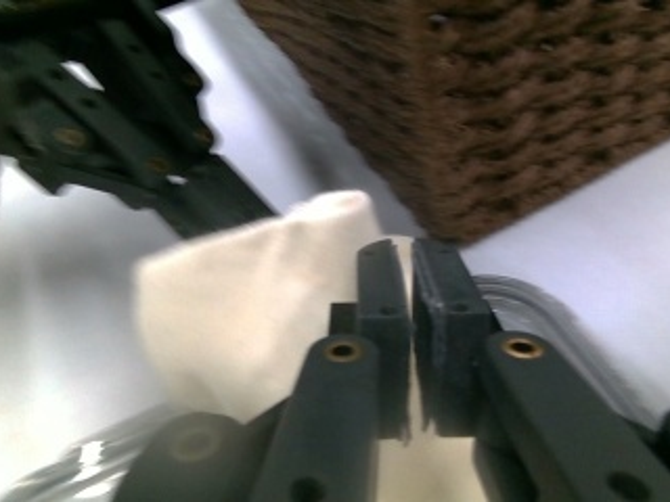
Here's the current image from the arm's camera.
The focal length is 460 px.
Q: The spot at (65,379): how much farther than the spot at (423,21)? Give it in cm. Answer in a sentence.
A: Behind the spot at (423,21), at a greater camera distance, sits the spot at (65,379), by 7.3cm.
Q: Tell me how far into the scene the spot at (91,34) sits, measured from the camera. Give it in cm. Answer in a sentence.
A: In this image, the depth of the spot at (91,34) is roughly 14.4cm.
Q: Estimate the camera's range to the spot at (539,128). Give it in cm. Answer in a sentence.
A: The picture puts the spot at (539,128) at a depth of 14.6cm.
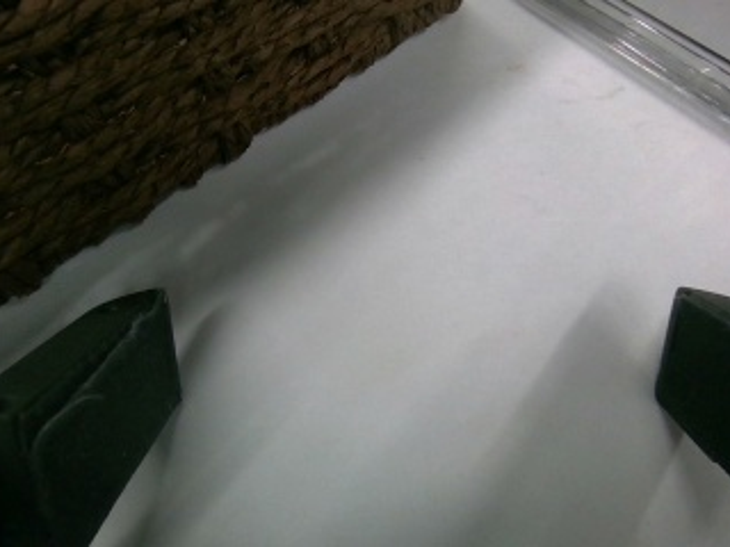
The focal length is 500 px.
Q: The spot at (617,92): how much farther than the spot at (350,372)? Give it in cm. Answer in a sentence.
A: Behind the spot at (350,372), at a greater camera distance, sits the spot at (617,92), by 3.3cm.
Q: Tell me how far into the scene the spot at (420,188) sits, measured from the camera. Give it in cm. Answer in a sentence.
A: In this image, the depth of the spot at (420,188) is roughly 11.6cm.
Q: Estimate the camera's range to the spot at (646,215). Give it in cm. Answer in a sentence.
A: The picture puts the spot at (646,215) at a depth of 11.3cm.
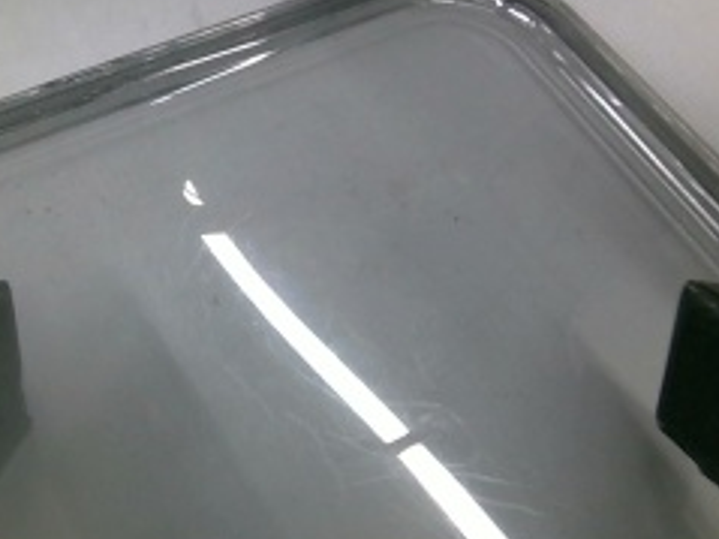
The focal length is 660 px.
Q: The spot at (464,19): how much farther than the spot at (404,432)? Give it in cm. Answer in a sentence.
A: Behind the spot at (404,432), at a greater camera distance, sits the spot at (464,19), by 4.3cm.
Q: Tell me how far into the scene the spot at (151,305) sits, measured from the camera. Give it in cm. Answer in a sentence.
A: In this image, the depth of the spot at (151,305) is roughly 10.8cm.
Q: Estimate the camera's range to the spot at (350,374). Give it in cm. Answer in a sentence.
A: The picture puts the spot at (350,374) at a depth of 10.6cm.
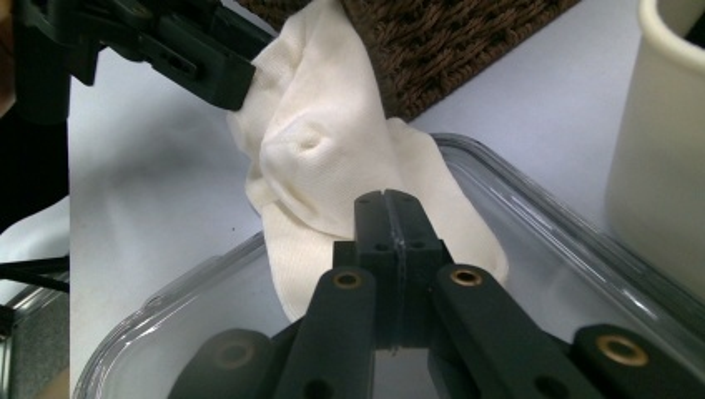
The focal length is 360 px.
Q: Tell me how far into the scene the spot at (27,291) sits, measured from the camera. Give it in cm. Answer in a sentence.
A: In this image, the depth of the spot at (27,291) is roughly 129.4cm.
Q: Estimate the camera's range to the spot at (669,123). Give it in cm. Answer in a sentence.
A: The picture puts the spot at (669,123) at a depth of 7.7cm.
